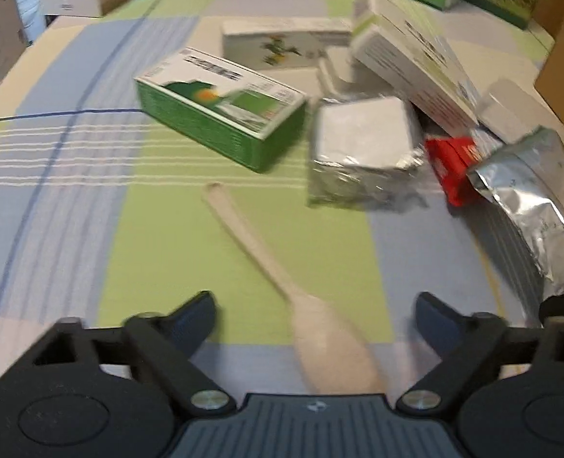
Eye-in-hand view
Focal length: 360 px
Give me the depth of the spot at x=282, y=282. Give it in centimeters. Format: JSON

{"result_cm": 18.3}

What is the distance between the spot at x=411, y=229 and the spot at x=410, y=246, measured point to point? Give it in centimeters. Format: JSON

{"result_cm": 1.2}

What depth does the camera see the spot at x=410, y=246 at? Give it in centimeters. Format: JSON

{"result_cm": 20.1}

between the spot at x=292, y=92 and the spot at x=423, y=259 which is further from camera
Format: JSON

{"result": "spot at x=292, y=92"}

